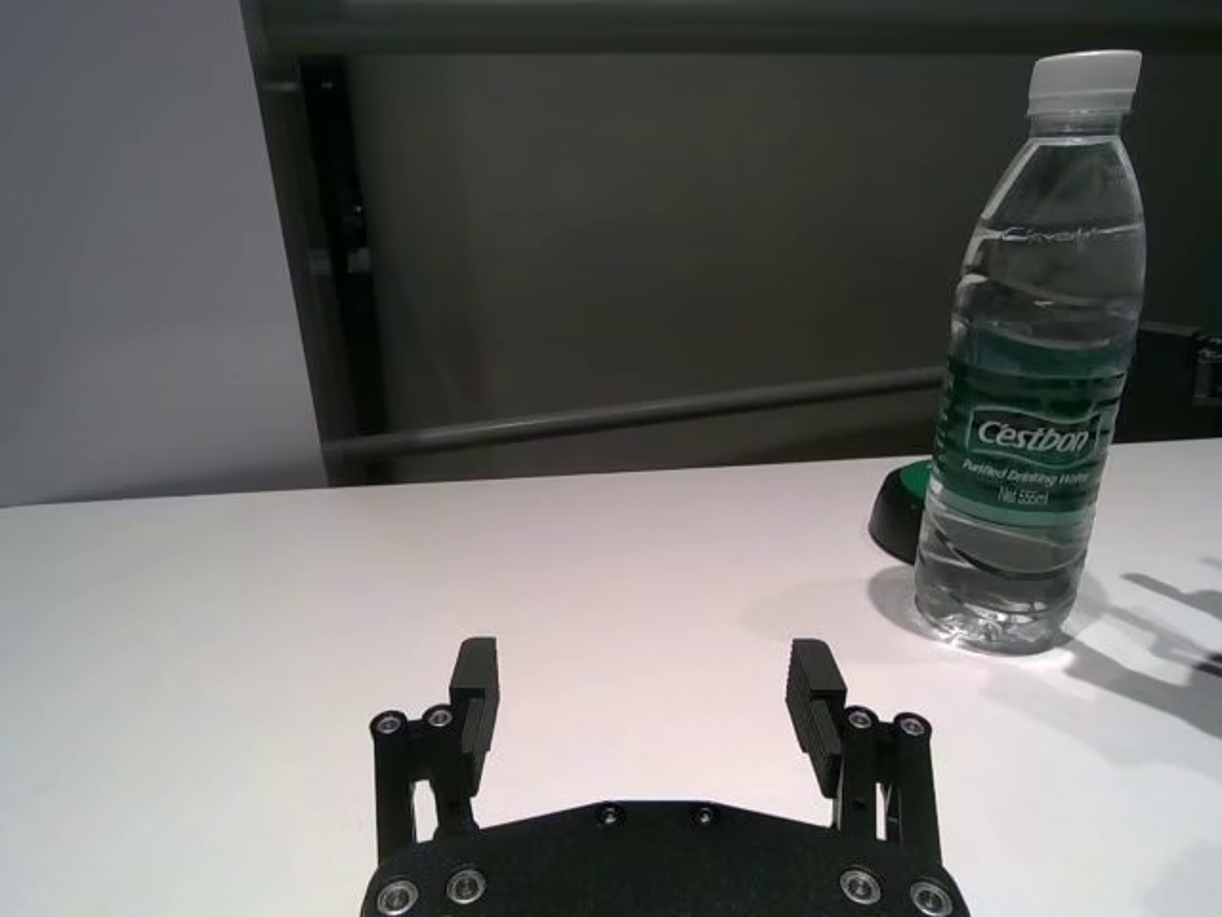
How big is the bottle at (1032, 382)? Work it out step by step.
True span ≈ 22.5 cm
Edges: (984, 650), (1093, 52)
Apparent span = √((1093 - 984)² + (650 - 52)²) = 608 px
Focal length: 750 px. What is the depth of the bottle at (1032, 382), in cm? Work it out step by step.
Depth = focal length · true span / apparent span = 750 · 22.5 / 608 = 27.8 cm
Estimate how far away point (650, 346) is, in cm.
92.5
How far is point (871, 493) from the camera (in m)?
0.460
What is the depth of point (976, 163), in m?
0.938
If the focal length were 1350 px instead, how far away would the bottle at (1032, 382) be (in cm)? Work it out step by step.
Depth = focal length · true span / apparent span = 1350 · 22.5 / 608 = 50.0 cm
